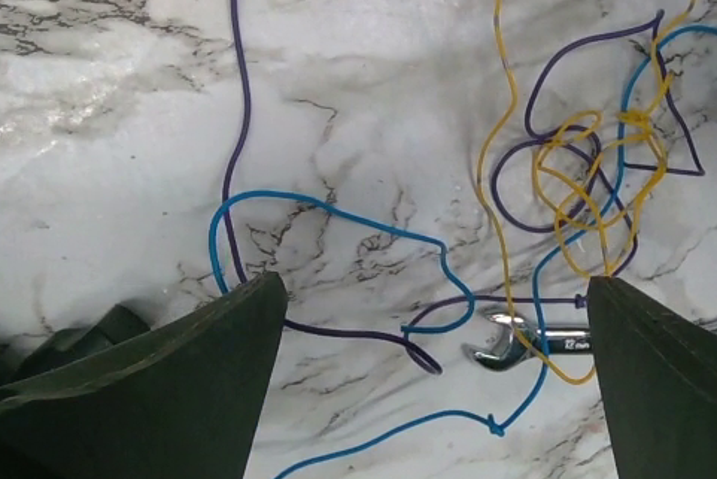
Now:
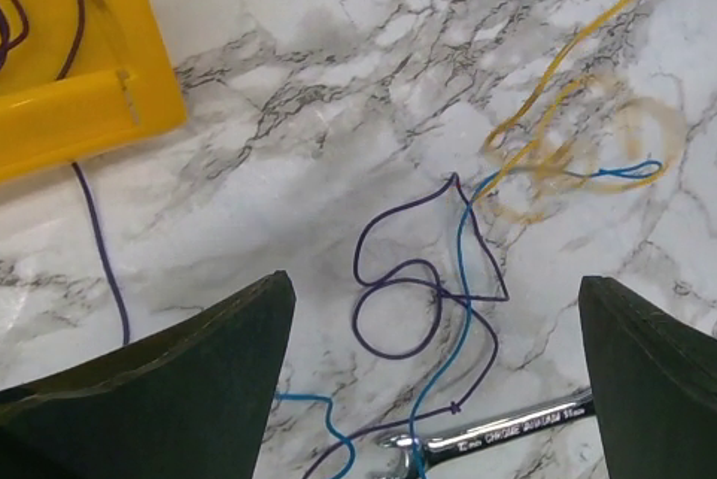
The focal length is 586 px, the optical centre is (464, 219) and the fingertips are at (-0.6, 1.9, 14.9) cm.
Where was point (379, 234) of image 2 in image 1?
[543, 84]
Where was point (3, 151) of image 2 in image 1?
out of view
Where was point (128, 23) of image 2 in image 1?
out of view
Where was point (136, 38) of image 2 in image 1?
out of view
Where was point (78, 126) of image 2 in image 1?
out of view
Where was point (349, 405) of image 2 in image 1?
[464, 266]
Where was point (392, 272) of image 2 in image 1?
[548, 131]
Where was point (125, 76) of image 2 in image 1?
out of view
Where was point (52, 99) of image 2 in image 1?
out of view
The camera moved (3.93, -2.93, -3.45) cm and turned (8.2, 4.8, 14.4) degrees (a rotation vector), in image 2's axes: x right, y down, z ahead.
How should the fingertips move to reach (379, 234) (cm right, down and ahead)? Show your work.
Match in image 1: (543, 84)
Lens distortion: small
Without the rotation = (543, 84) rotated by (-8.2, -4.8, -14.4) degrees = (468, 161)
Parallax in x = 468 - 379 = 89 px
Pixels from centre = 468 - 464 = 4 px
Depth = (focal length × move right - pixels from centre × move ahead) / parallax = (586 × 3.93 - 4 × (-3.45)) / 89 = (2302.98 - (-13.8)) / 89 = 2316.78 / 89 = 26.0 cm
Right of the camera = (x - centre x) × depth / focal length = (379 - 464) × 26.0 / 586 = -3.8 cm
Down from the camera = (y - centre y) × depth / focal length = (234 - 219) × 26.0 / 586 = 0.7 cm
From the fingertips = (right, down, depth) - fingertips = (-3.8, 0.7, 26.0) - (-0.6, 1.9, 14.9) = (-3.2, -1.2, 11.1) cm
Would the fingertips close on that exact spot? no
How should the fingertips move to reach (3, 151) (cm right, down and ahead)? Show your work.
Match in image 1: out of view, so can't triangulate
Depth by eye ≈ 17.2 cm
Right of the camera ≈ -13.7 cm
Down from the camera ≈ -2.0 cm
From the fingertips = (right, down, depth) - fingertips = (-13.7, -2.0, 17.2) - (-0.6, 1.9, 14.9) = (-13.1, -3.9, 2.3) cm
Would the fingertips close on that exact spot? no
